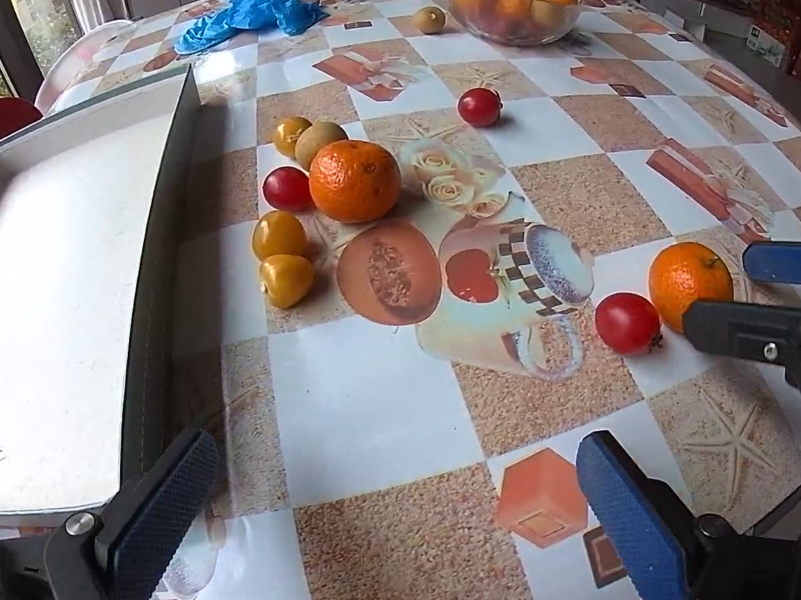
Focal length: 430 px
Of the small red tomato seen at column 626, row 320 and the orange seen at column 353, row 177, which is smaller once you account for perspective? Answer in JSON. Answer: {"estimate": "small red tomato"}
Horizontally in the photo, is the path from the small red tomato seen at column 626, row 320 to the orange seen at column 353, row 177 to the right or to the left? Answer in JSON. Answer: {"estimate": "left"}
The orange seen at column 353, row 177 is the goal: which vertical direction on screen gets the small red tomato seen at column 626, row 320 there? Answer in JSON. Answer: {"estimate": "up"}
